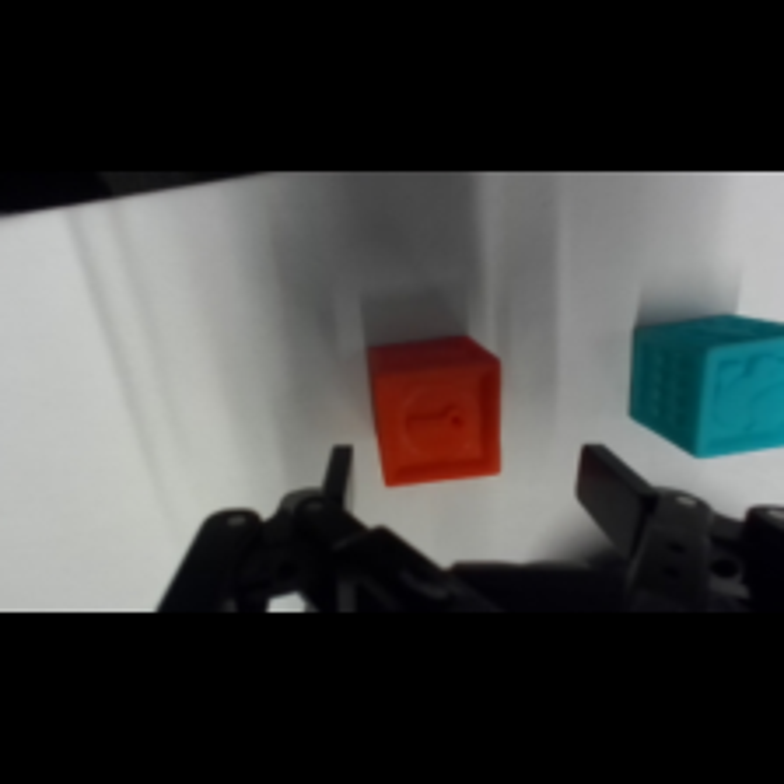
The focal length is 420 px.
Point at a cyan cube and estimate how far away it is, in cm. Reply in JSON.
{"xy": [715, 386], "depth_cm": 19.5}
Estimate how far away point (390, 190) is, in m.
0.205
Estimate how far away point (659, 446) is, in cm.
25.7
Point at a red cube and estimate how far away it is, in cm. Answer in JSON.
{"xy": [435, 404], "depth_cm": 19.0}
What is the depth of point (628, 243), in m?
0.221
